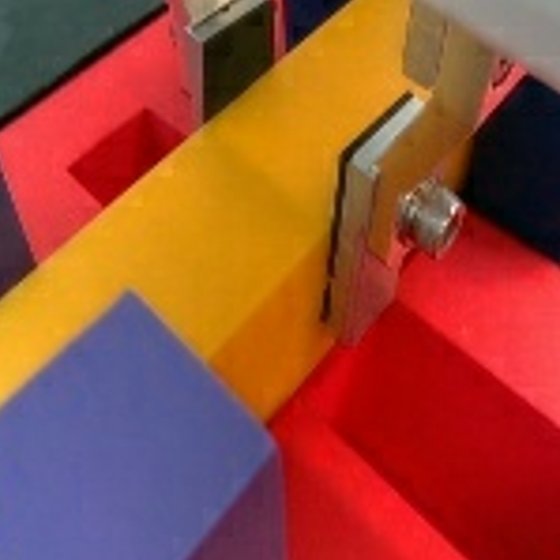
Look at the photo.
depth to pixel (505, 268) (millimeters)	158
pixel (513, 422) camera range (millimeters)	141
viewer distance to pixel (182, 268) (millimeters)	113
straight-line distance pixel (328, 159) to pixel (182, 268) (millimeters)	39
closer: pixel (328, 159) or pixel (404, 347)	pixel (328, 159)
